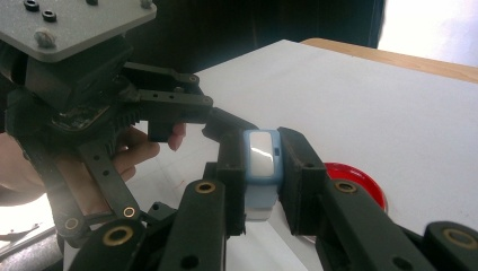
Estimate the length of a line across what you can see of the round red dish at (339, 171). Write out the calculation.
True size ~ 5.4 cm
Edge pixels: (326, 163), (384, 197)
Size in pixels = sqrt((384 - 326)**2 + (197 - 163)**2) = 67 px
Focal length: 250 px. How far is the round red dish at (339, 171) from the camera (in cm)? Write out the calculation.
Distance from the camera = focal length * true size / size in pixels = 250 * 5.4 / 67 = 20.1 cm
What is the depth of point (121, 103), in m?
0.137
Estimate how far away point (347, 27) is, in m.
1.264
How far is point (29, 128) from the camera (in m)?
0.115
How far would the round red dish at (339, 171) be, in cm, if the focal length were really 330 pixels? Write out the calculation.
Distance from the camera = focal length * true size / size in pixels = 330 * 5.4 / 67 = 26.6 cm
